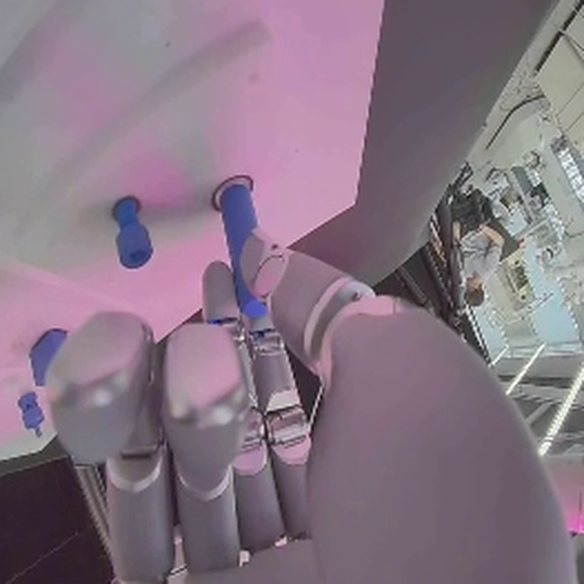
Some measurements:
the blue peg at (232, 232) distance from viewpoint: 137 millimetres.
farther from lens, the point at (351, 138) or the point at (243, 163): The point at (351, 138).
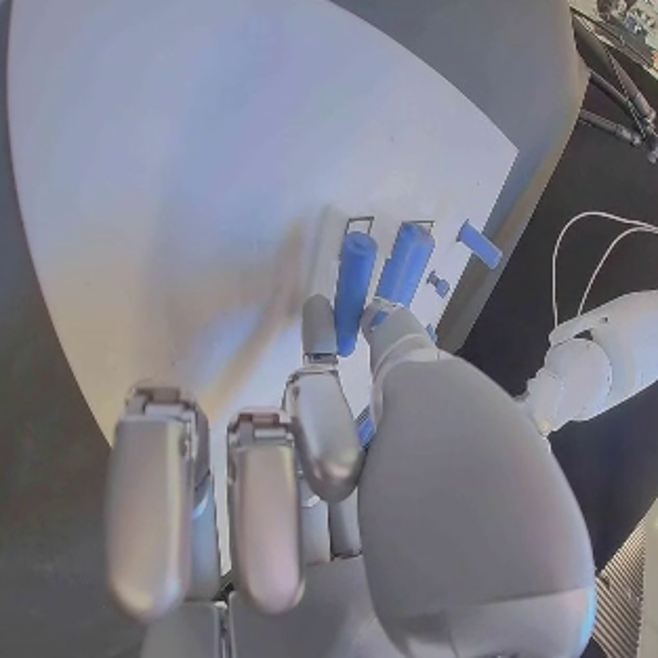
the white board at (196, 160) distance from viewpoint: 81 millimetres.
farther from lens, the point at (223, 223) or the point at (595, 354): The point at (595, 354).
